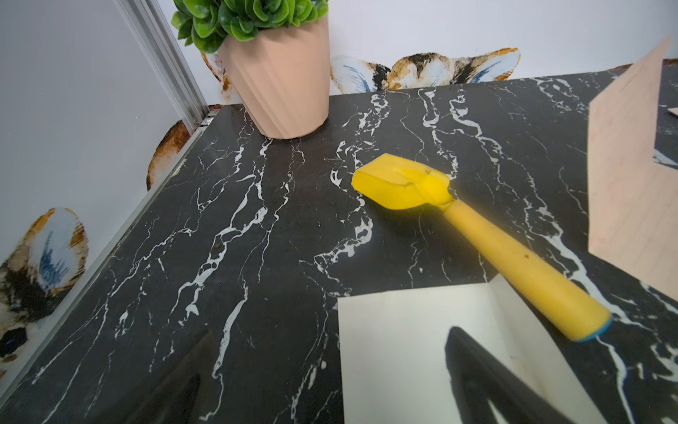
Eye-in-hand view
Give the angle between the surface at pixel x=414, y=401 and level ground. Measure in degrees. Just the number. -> 1
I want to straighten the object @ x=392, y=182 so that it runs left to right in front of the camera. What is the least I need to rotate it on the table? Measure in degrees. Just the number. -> 55
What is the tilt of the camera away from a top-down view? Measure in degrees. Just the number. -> 41
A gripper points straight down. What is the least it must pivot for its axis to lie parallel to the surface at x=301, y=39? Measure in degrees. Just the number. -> 8
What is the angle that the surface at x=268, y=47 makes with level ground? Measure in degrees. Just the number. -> 80
